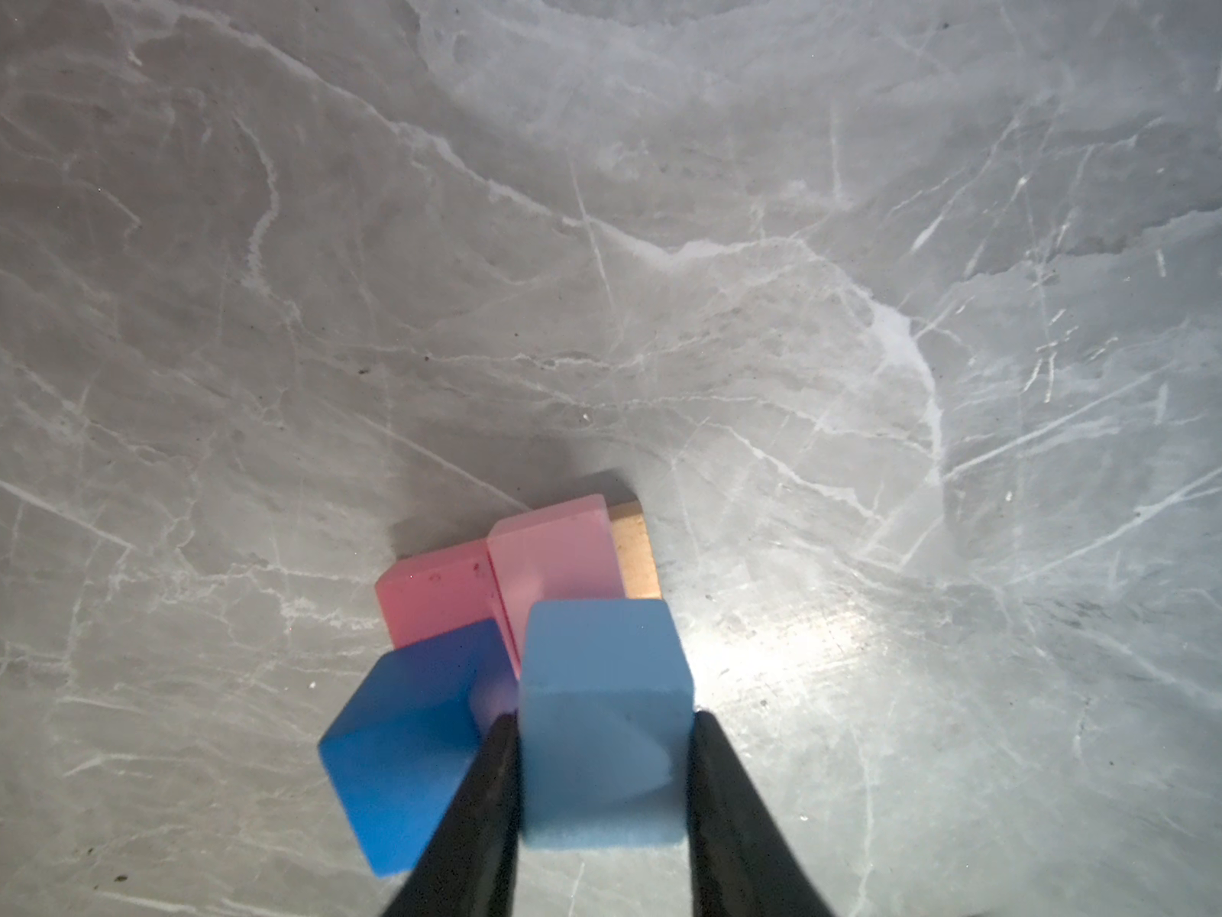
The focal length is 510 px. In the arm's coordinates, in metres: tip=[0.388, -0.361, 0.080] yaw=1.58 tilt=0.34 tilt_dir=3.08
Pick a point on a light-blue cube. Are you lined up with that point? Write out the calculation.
Light-blue cube: at (606, 692)
Where the gripper would land: (601, 746)
Error right in the image ≈ 0.001 m
Error up in the image ≈ 0.014 m
Image right, in the arm's axes = (cos(yaw), sin(yaw)) = (cos(1.58), sin(1.58)) = (-0.009, 1.000)
Image up, in the arm's axes = (-sin(yaw), cos(yaw)) = (-1.000, -0.009)
Move = error right · image right + error up · image up = 0.001 · (-0.009, 1.000) + 0.014 · (-1.000, -0.009) = (-0.014, 0.001) m
Goal = tip + move = (0.388, -0.361) + (-0.014, 0.001) = (0.374, -0.360) m
Length of the move = √((-0.014)² + 0.001²) = 0.014 m
Lined up (within 0.02 m)? 0.014 < 0.02, so yes
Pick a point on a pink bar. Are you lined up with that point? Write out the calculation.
Pink bar: at (555, 558)
Where the gripper would land: (601, 746)
Error right in the image ≈ -0.010 m
Error up in the image ≈ 0.022 m
Image right, in the arm's axes = (cos(yaw), sin(yaw)) = (cos(1.58), sin(1.58)) = (-0.009, 1.000)
Image up, in the arm's axes = (-sin(yaw), cos(yaw)) = (-1.000, -0.009)
Move = error right · image right + error up · image up = -0.010 · (-0.009, 1.000) + 0.022 · (-1.000, -0.009) = (-0.022, -0.010) m
Goal = tip + move = (0.388, -0.361) + (-0.022, -0.010) = (0.366, -0.371) m
Length of the move = √((-0.022)² + (-0.010)²) = 0.024 m
Lined up (within 0.02 m)? 0.024 ≥ 0.02, so no
